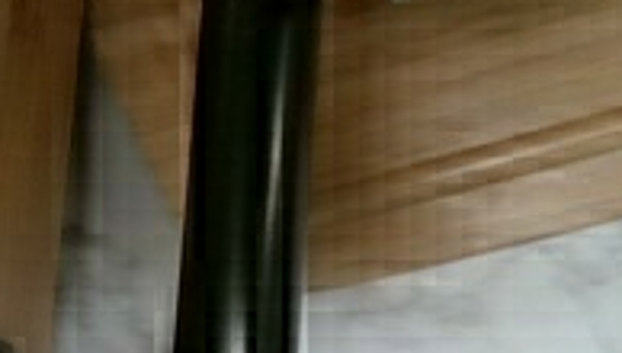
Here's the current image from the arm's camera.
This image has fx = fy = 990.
The spot at pixel column 424, row 68 closer than 0.1 m to the lens?
A. Yes B. No
-> B
Please tell me the depth of the spot at pixel column 315, row 322 as seen from the camera.
A. 0.490 m B. 0.131 m C. 0.253 m
-> C
Camera distance of the spot at pixel column 594, row 255?
A. 0.254 m B. 0.176 m
-> A
At what distance from the camera does the spot at pixel column 68, row 232 appear?
A. 0.427 m B. 0.711 m C. 1.181 m D. 0.257 m
-> D
Camera-to-spot at pixel column 575, row 271 range?
A. 0.520 m B. 0.253 m C. 0.123 m D. 1.068 m
-> B
Next, the distance between the spot at pixel column 575, row 271 and the spot at pixel column 402, row 155.
A. 0.033 m B. 0.080 m C. 0.052 m
-> C
From this vantage point, how far off is the spot at pixel column 498, row 226?
A. 0.393 m B. 0.246 m
-> B
